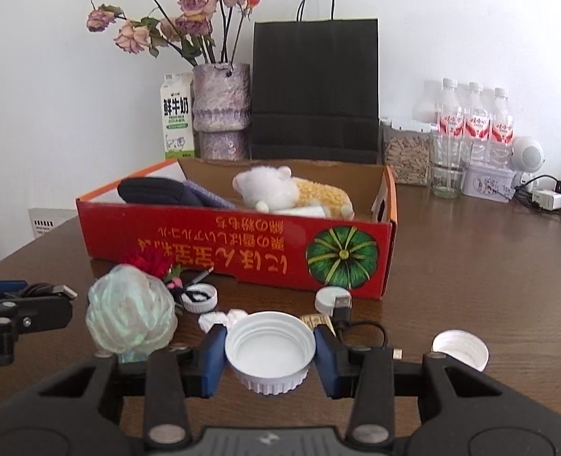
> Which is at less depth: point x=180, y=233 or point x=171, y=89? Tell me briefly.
Should be point x=180, y=233.
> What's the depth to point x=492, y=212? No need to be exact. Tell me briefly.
The camera is 20 inches from point x=492, y=212.
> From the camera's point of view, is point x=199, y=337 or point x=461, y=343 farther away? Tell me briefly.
Point x=199, y=337 is deeper.
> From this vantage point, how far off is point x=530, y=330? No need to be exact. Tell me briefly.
It's 9 inches away.
